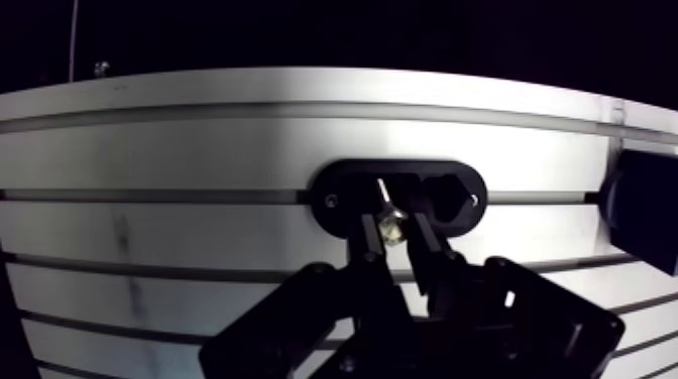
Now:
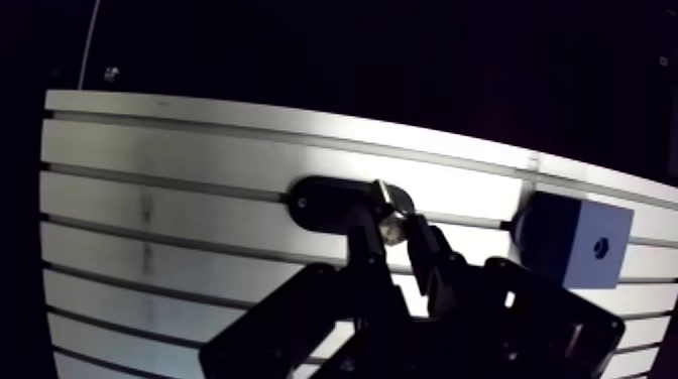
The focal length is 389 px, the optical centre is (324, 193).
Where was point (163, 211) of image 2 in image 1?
[145, 234]
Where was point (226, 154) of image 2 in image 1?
[216, 146]
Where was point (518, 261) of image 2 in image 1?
[606, 240]
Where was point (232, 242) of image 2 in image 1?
[241, 265]
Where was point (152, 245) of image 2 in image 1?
[139, 280]
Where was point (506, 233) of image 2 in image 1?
[595, 207]
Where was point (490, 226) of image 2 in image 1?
[573, 200]
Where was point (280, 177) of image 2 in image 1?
[297, 168]
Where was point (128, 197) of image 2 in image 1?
[98, 220]
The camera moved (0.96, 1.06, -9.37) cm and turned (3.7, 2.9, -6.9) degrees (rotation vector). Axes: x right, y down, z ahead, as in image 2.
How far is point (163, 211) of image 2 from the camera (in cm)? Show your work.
Match in image 1: (145, 234)
Lens distortion: too large to triangulate
Estimated depth ≈ 31.1 cm
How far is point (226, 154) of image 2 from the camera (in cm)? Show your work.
Match in image 1: (216, 146)
Lens distortion: small
Without the rotation = (216, 146) rotated by (-3.7, -2.9, 6.9) degrees = (200, 157)
Shift in x = 200 - 226 = -26 px
Pixels from centre = 200 - 324 = -124 px
Depth = (focal length · move right - pixels from centre · move ahead) / shift = (389 · 0.96 - (-124) · (-9.37)) / (-26) = (373.44 - 1161.88) / (-26) = -788.44 / (-26) = 30.3 cm
